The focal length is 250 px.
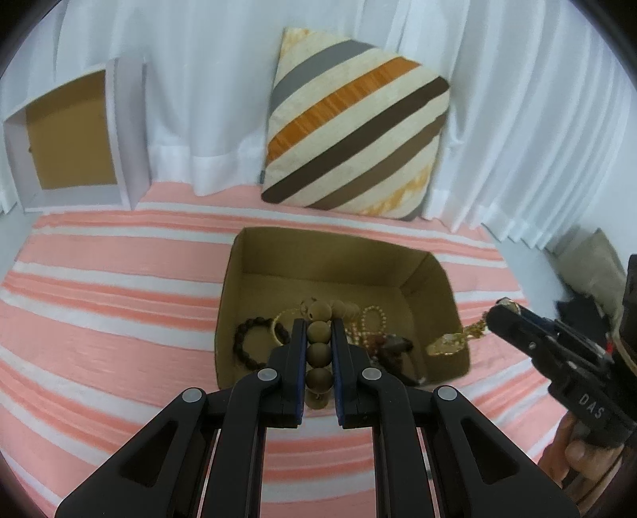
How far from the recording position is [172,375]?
22.7 cm

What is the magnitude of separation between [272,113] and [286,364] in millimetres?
453

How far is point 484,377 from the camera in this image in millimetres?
315

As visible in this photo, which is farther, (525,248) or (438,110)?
(525,248)

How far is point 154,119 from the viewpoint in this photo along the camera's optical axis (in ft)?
1.20

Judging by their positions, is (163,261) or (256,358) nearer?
(256,358)

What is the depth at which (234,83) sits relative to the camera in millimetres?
332

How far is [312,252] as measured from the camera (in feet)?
1.08

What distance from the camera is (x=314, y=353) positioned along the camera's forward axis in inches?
4.02

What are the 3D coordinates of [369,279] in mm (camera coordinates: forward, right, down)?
(380, 83, 28)

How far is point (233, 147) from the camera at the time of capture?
0.43 m

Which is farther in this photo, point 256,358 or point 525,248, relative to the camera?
point 525,248

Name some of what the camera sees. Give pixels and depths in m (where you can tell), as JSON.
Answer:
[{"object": "dark bead bracelet", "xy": [255, 341]}, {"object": "cardboard box", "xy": [434, 275], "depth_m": 0.338}, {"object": "gold pendant", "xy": [446, 345]}, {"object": "pearly bead string", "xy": [370, 323]}, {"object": "striped bedspread", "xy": [120, 279], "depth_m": 0.285}, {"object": "striped cushion", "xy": [354, 124], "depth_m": 0.400}]

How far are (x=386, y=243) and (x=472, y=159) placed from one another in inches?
15.15

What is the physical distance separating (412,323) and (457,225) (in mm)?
372

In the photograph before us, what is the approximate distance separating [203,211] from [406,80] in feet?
1.61

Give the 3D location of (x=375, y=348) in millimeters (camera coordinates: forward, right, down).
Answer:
(287, 73, 108)

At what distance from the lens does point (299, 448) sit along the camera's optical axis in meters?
0.21
